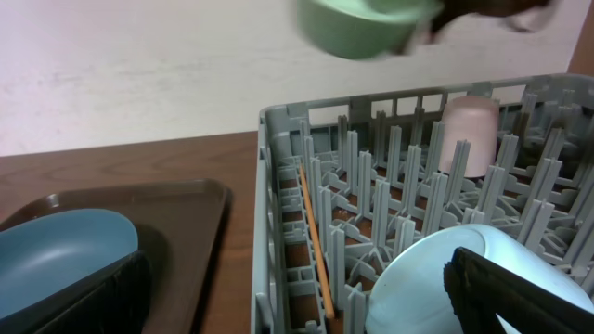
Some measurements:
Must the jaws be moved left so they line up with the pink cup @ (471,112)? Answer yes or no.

No.

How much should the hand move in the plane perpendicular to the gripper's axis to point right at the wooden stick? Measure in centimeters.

Right: 2.5 centimetres / down: 13.7 centimetres.

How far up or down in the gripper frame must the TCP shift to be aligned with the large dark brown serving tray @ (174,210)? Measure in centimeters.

Down: 16.2 centimetres.

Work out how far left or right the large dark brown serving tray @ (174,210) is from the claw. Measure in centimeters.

Left: 17.2 centimetres.

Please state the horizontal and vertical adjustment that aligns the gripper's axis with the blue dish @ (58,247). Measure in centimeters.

Left: 27.0 centimetres / down: 15.4 centimetres.

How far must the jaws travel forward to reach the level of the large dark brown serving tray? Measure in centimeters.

Roughly 28.7 centimetres.

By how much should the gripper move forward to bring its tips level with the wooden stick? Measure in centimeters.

Roughly 13.8 centimetres.

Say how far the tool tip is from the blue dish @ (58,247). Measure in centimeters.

Roughly 36.8 centimetres.

